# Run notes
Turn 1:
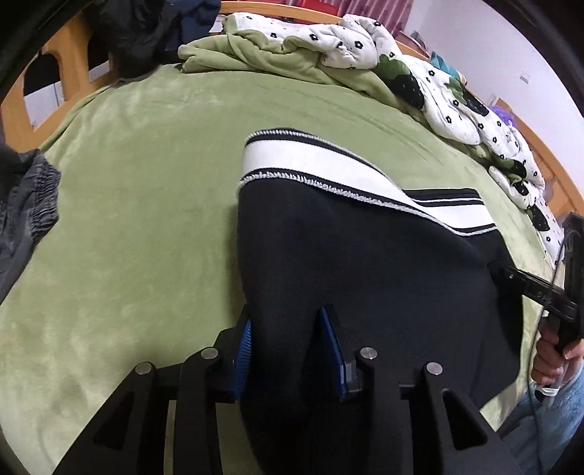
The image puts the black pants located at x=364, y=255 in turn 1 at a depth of 150 millimeters.
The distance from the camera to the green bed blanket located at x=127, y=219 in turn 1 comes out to 180 millimeters.
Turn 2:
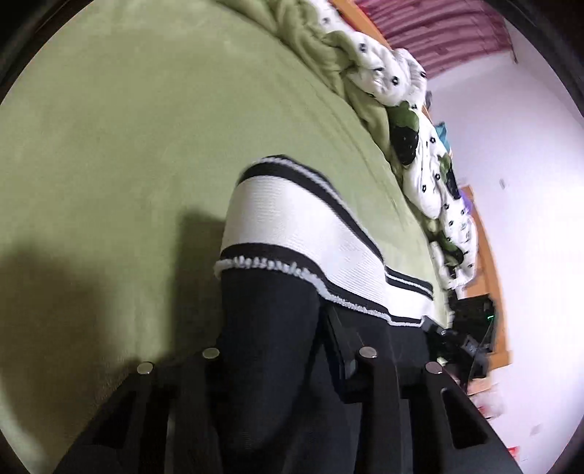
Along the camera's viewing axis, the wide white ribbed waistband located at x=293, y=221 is 94 millimeters out.
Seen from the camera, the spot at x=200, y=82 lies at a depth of 139 millimeters.
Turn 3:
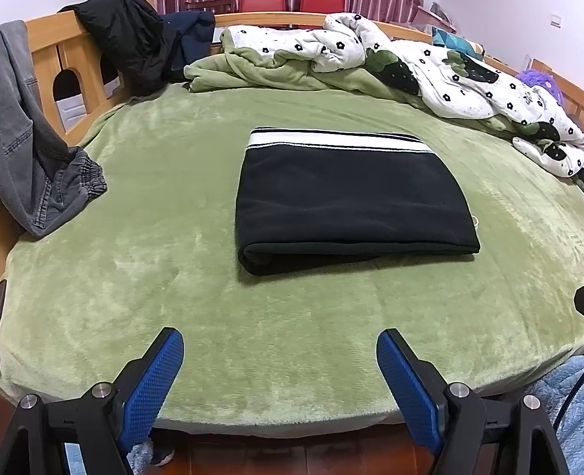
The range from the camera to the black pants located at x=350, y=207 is 340 millimeters.
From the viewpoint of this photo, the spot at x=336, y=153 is 431 millimeters away.
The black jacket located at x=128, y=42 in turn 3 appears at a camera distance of 586 millimeters.
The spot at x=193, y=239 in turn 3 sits 350 millimeters from the camera.
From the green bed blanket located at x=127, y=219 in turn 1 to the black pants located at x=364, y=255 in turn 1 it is 218 millimeters.
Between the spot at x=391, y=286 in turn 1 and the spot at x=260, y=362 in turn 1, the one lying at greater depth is the spot at x=391, y=286 in turn 1.
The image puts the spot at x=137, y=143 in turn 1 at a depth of 239 millimeters.
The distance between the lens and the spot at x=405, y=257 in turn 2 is 414 millimeters.
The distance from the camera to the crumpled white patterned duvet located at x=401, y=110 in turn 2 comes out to 500 millimeters.
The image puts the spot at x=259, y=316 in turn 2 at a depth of 76 millimeters.
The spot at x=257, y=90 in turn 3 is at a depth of 790 millimeters.
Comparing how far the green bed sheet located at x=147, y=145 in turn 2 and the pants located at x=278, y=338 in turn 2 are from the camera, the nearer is the pants.
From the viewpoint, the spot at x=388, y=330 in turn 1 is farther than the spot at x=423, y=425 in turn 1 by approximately 90 millimeters.
